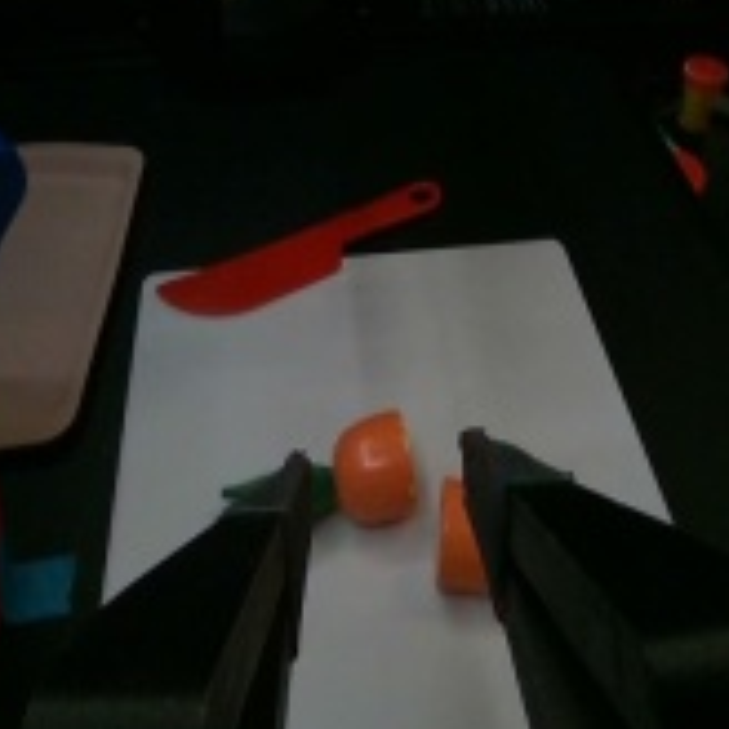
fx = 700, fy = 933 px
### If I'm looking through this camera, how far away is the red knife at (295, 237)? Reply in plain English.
Looks like 455 millimetres.

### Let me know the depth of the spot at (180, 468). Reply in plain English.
Around 351 millimetres.

